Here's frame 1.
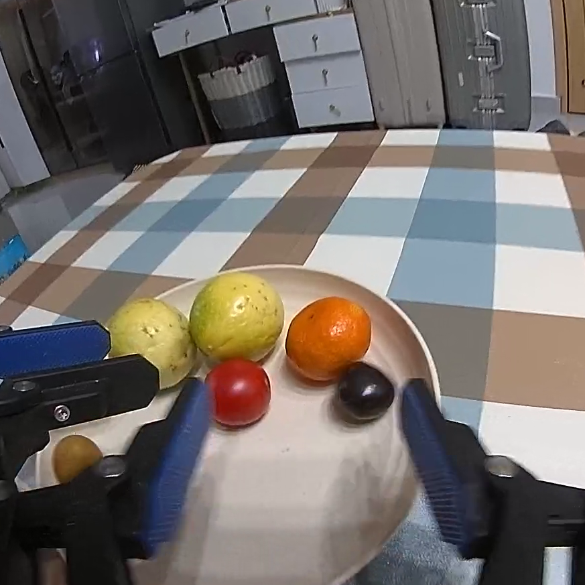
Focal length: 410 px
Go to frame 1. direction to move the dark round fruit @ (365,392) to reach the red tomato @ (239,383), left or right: left
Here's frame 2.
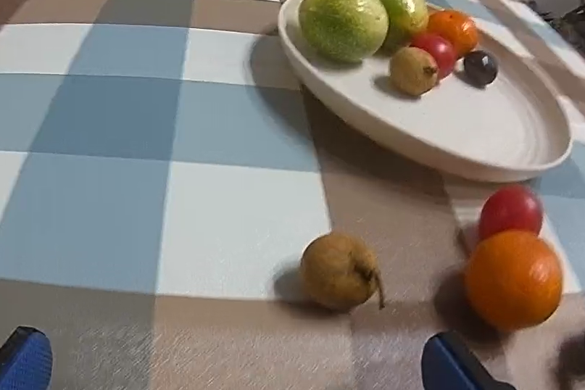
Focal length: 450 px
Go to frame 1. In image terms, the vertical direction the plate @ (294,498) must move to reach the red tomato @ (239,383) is up.
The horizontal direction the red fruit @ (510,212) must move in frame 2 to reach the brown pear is left.
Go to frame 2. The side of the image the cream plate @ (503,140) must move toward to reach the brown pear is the left.
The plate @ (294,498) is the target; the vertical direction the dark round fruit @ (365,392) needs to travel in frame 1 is down.
